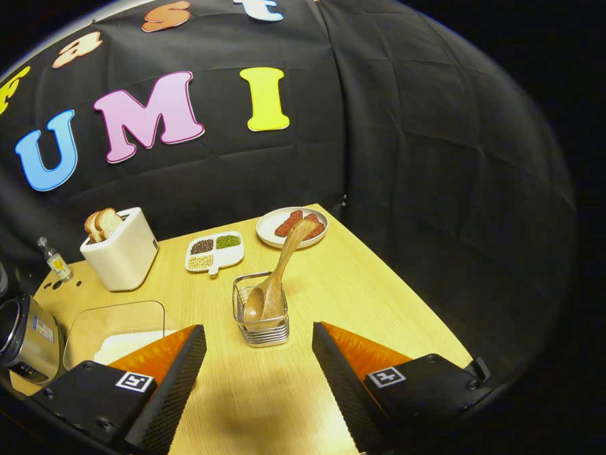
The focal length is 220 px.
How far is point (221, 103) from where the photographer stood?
582mm

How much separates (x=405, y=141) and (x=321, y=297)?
0.712 meters

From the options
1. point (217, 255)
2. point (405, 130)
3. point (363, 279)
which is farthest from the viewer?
point (405, 130)

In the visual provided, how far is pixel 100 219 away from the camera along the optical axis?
0.323 meters

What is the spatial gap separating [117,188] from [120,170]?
0.073 meters

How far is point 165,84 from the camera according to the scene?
1.470ft

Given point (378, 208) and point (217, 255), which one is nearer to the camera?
point (217, 255)

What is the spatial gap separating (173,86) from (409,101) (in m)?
0.831

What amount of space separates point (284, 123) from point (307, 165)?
21.6 centimetres

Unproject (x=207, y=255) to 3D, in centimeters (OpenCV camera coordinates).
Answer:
(-23.8, 7.9, 50.3)

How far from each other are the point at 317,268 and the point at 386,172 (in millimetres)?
601

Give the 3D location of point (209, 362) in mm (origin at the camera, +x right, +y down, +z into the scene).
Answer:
(-129, 237, 250)

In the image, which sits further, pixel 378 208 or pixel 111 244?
pixel 378 208

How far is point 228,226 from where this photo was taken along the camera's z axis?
655mm

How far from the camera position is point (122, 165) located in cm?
49.5

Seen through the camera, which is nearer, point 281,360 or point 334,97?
point 281,360

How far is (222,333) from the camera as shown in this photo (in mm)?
306

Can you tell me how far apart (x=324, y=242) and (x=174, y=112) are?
2.118ft

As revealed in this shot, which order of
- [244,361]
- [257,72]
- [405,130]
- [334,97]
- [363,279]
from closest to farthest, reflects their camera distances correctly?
[244,361], [363,279], [257,72], [405,130], [334,97]

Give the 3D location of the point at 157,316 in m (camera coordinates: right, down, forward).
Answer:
(-0.229, 0.168, 0.267)

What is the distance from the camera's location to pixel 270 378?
234mm

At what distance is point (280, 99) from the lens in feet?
2.211

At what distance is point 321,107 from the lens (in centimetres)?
76.7
